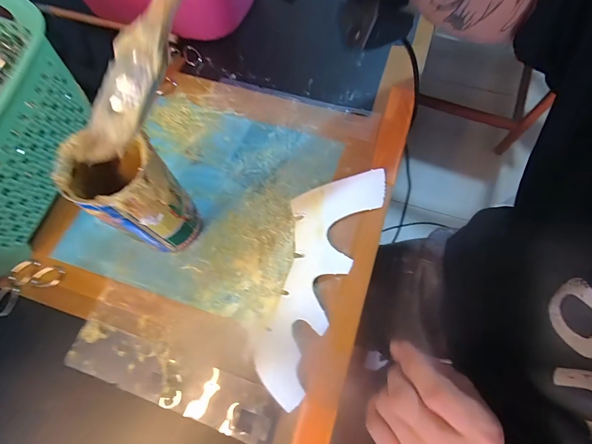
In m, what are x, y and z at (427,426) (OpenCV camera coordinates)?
(0.086, 0.133, 0.208)

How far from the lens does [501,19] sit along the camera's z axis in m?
0.29

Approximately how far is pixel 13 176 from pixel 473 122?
1.35 m

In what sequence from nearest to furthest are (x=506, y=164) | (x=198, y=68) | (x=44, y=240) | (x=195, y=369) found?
(x=195, y=369)
(x=44, y=240)
(x=198, y=68)
(x=506, y=164)

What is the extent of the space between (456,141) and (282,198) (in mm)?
1159

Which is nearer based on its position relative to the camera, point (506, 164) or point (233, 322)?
point (233, 322)

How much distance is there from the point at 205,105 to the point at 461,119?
3.697 feet

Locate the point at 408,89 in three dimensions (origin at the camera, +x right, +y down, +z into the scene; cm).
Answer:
(13.8, -16.1, 38.8)

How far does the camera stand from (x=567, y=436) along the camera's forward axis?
0.844 feet

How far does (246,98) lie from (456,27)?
9.17 inches

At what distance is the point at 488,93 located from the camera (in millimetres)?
1341

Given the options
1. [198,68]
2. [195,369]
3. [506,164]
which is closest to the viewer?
[195,369]

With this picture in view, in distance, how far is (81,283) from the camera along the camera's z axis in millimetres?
317

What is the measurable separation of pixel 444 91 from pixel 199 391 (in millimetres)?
1481

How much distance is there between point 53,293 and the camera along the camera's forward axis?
1.033 ft

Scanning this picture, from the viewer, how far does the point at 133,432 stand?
0.27 meters

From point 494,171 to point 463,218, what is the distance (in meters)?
0.29

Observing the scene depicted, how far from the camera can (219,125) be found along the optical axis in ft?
1.24

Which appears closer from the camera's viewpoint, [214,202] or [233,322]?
[233,322]

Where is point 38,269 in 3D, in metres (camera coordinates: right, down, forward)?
(-0.260, 0.048, 0.321)

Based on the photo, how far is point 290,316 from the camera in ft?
0.94

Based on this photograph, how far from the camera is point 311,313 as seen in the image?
0.29 meters
